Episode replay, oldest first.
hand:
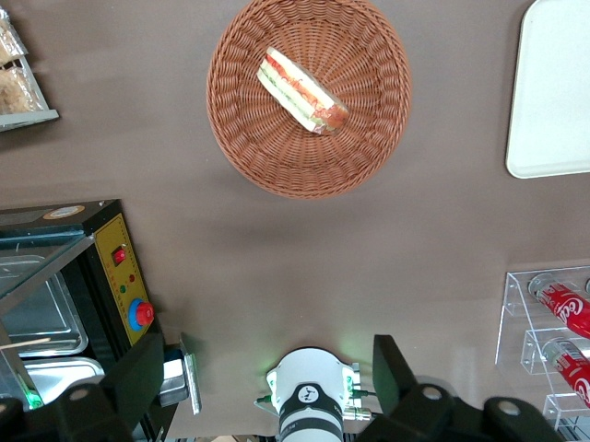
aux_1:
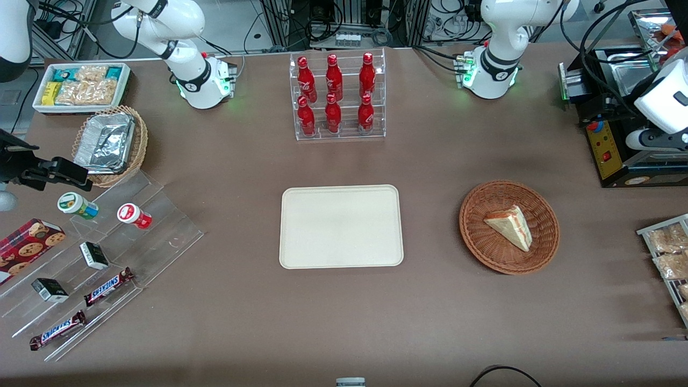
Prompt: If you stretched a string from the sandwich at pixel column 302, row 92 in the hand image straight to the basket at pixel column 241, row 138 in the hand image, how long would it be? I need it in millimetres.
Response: It comes to 148mm.

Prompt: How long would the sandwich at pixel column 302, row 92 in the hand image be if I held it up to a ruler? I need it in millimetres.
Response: I'd guess 146mm.

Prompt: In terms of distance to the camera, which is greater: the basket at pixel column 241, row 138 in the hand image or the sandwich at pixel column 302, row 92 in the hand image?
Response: the basket

